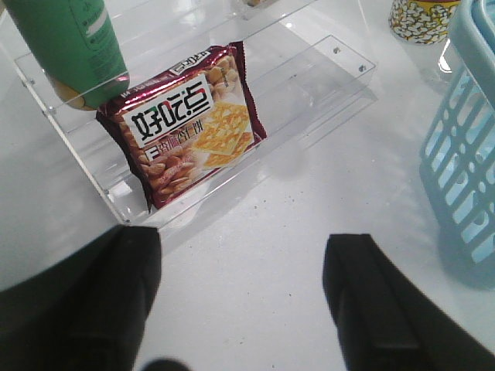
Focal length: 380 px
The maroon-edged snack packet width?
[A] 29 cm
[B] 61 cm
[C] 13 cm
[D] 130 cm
C
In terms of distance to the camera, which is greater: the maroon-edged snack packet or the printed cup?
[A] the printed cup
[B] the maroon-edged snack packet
A
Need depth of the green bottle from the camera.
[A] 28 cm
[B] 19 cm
A
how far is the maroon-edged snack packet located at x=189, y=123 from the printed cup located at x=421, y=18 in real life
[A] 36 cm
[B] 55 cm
A
